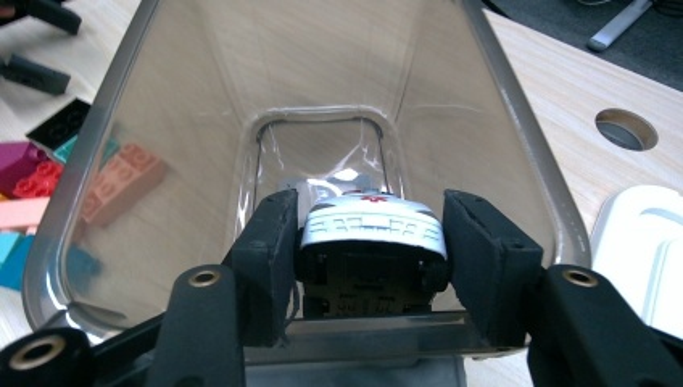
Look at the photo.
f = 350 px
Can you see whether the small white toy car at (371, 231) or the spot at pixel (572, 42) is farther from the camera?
I think the spot at pixel (572, 42).
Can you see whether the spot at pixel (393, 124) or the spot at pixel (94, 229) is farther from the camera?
I think the spot at pixel (393, 124).
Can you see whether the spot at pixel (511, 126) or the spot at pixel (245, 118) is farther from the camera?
I think the spot at pixel (245, 118).
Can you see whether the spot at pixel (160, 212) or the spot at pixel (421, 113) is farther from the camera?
I think the spot at pixel (421, 113).
